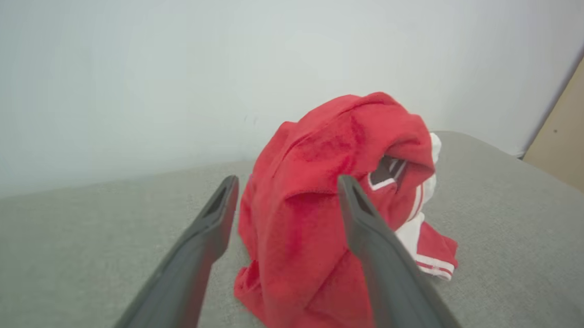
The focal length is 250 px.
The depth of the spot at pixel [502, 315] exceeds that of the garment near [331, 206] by 65 mm.
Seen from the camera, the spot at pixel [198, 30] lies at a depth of 438 mm.
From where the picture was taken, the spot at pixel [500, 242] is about 291 mm away.
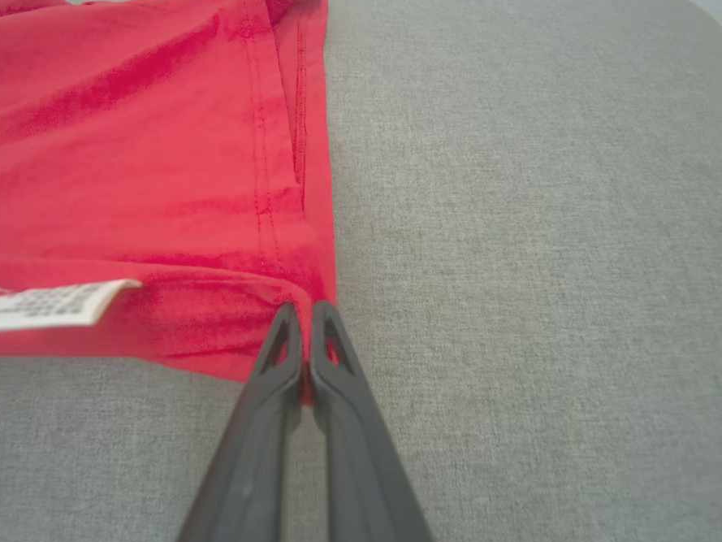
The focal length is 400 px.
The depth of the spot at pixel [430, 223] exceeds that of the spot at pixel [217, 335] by 36 mm.
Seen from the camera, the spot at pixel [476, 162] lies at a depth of 212 mm.
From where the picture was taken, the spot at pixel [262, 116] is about 212 mm away.
